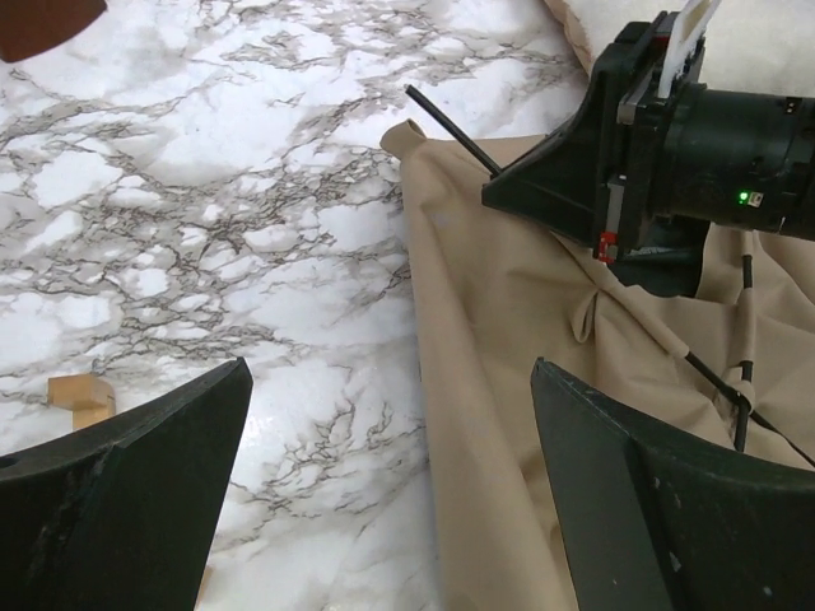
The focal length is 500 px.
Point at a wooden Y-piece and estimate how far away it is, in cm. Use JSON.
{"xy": [83, 393], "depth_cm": 27.9}
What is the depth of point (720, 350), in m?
0.370
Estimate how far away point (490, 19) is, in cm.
51.2
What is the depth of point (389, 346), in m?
0.381
